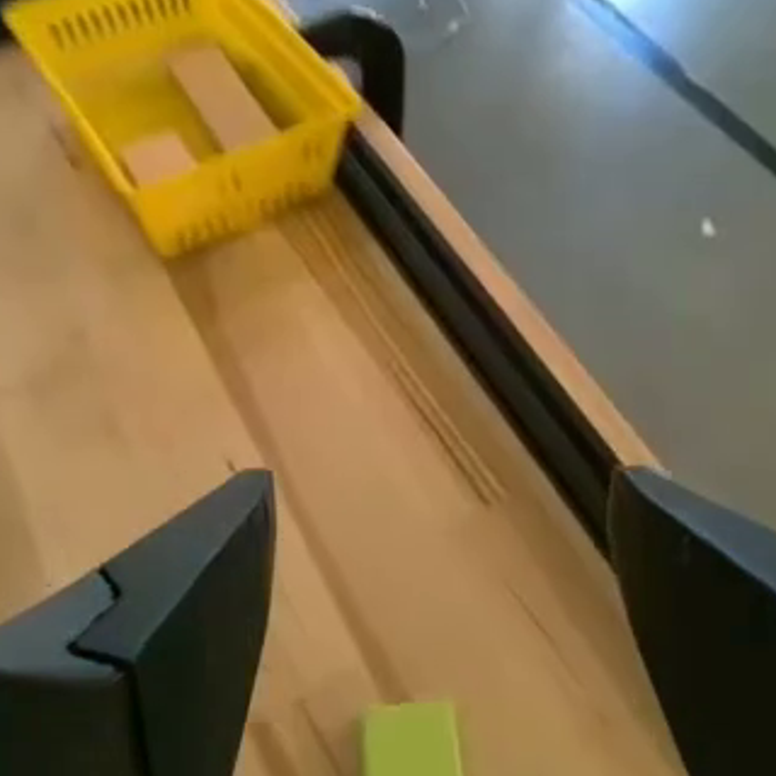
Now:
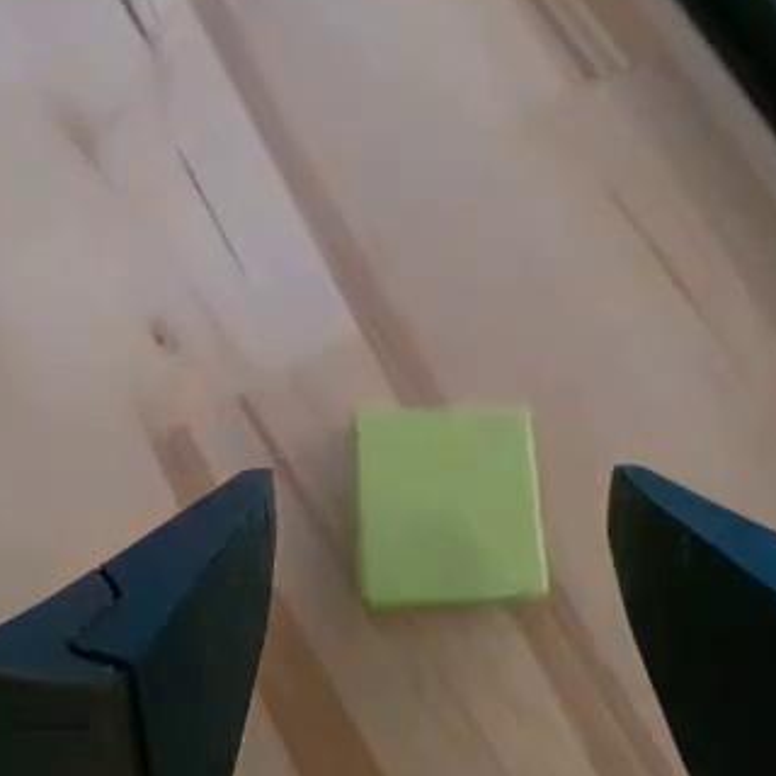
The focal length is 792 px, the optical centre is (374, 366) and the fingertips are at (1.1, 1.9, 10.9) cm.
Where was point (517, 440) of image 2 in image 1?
[448, 723]
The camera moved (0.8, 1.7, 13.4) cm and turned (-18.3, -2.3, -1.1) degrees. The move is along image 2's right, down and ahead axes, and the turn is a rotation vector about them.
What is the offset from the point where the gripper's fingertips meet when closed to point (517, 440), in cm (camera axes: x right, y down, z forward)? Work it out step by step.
In image 1: (448, 723)
Lens distortion: too large to triangulate
Depth ≈ 13.0 cm
Right of the camera = (x - centre x) · depth / focal length = (517 - 374) · 13.0 / 792 = 2.3 cm
Down from the camera = (y - centre y) · depth / focal length = (440 - 366) · 13.0 / 792 = 1.2 cm
Offset = (right, down, depth) - fingertips = (2.3, 1.2, 13.0) - (1.1, 1.9, 10.9) = (1.2, -0.7, 2.1) cm
Between the fingers? no
